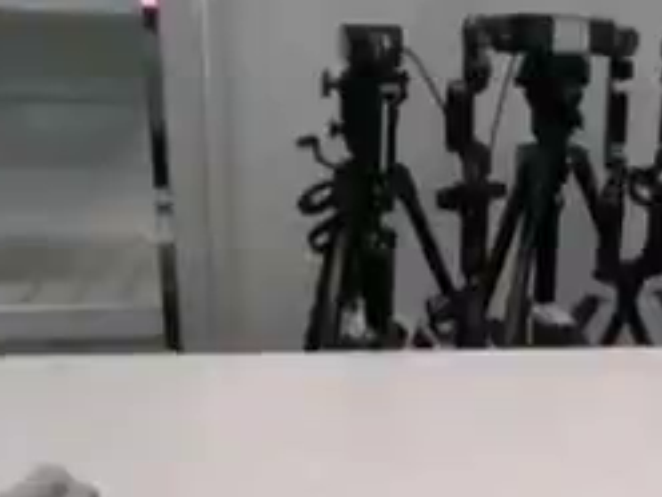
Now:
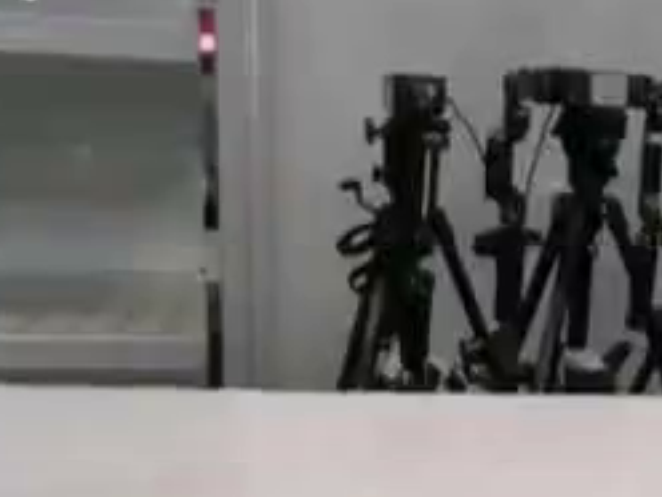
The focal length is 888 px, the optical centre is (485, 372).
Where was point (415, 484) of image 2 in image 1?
[374, 445]
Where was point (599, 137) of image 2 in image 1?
[562, 86]
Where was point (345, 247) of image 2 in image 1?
[305, 205]
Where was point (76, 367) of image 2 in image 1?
[30, 336]
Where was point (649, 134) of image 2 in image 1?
[614, 82]
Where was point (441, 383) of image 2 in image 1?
[408, 342]
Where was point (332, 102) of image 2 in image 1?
[284, 56]
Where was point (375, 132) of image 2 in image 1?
[330, 85]
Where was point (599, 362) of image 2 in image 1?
[567, 316]
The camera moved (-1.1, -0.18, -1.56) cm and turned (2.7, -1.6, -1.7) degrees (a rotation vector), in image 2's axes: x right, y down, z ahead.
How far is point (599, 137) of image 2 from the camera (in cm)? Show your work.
Match in image 1: (562, 86)
Lens distortion: small
With the camera's turn undone = (562, 86) rotated by (-2.7, 1.6, 1.7) degrees = (594, 133)
Disparity in x = 594 - 599 = -5 px, too small to triangulate
Depth: about 125.8 cm
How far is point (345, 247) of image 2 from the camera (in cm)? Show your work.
Match in image 1: (305, 205)
Lens distortion: small
With the camera's turn undone = (305, 205) rotated by (-2.7, 1.6, 1.7) degrees = (336, 244)
Disparity in x = 336 - 345 = -9 px, too small to triangulate
Depth: about 140.3 cm
